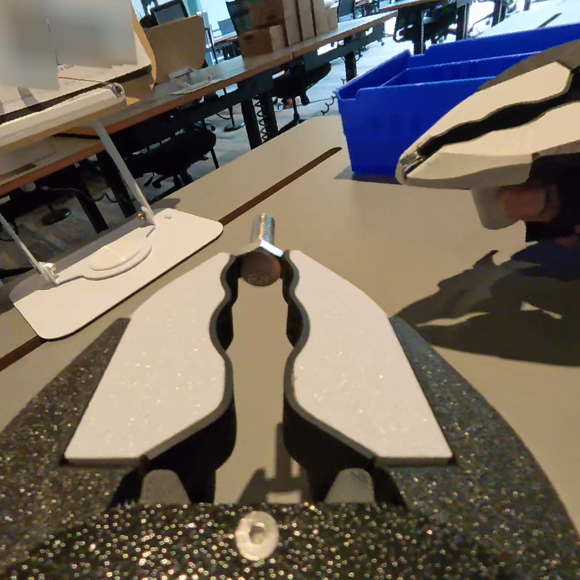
Depth reading at point column 385, row 90? Roughly is fine. -> approx. 0.39 metres
Find the distance between point column 259, row 401 and point column 103, row 169. Roughly is fine. -> approx. 1.95 metres
How far away from the viewer does point column 259, row 401 sit? Roughly is fine. -> approx. 0.23 metres
